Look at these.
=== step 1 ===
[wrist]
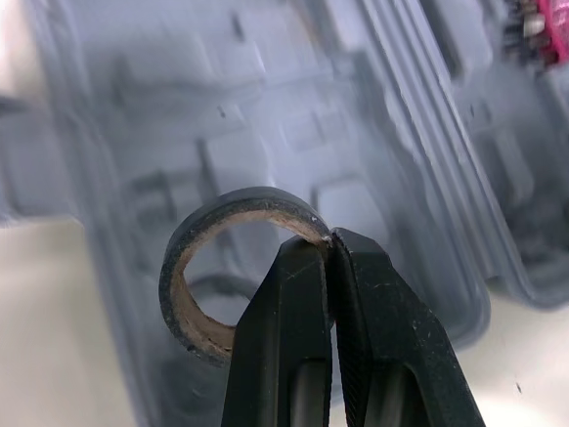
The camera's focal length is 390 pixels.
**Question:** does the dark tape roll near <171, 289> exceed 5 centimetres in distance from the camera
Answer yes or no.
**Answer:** Yes.

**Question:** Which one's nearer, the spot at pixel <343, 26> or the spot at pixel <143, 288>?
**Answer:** The spot at pixel <143, 288>.

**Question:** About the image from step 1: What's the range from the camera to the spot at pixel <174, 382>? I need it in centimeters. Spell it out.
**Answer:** Twelve centimetres.

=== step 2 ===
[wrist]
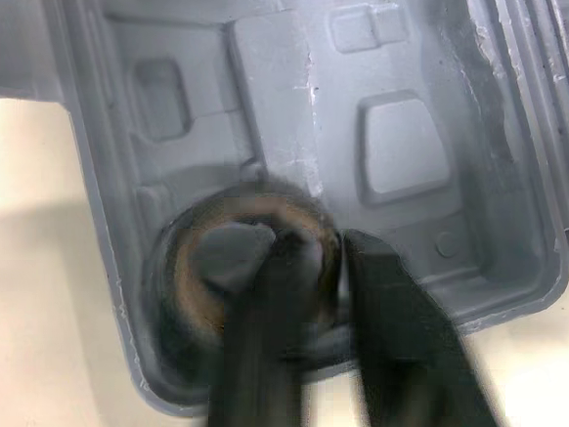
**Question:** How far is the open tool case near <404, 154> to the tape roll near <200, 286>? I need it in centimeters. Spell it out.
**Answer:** Seven centimetres.

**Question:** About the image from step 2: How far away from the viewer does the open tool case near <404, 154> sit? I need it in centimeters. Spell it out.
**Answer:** Eleven centimetres.

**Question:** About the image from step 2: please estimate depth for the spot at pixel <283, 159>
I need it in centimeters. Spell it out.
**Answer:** Eleven centimetres.

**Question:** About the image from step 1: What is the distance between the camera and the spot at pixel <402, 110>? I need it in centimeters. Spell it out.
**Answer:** Fourteen centimetres.

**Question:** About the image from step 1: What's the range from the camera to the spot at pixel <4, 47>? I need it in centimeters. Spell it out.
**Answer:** Thirteen centimetres.

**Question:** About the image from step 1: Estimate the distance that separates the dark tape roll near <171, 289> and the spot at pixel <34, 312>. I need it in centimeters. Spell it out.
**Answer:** Seven centimetres.

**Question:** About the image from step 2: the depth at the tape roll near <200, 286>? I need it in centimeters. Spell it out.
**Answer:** Nine centimetres.

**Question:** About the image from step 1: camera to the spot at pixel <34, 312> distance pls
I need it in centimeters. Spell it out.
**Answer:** Twelve centimetres.

